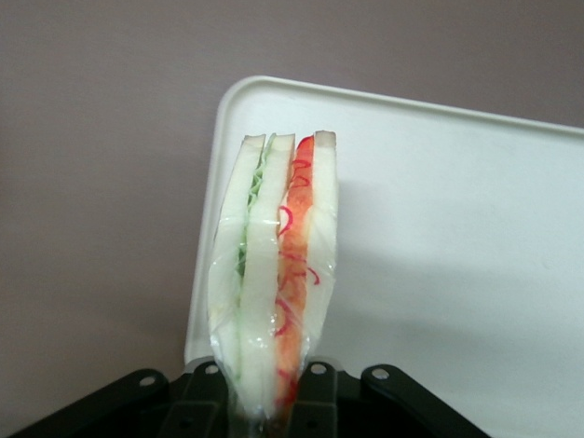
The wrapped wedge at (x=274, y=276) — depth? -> ~14.0 cm
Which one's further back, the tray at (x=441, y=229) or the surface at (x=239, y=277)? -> the tray at (x=441, y=229)
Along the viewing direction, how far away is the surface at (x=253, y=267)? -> ~14.4 cm
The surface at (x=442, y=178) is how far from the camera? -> ~28.7 cm
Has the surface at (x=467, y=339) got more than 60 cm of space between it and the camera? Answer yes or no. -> no
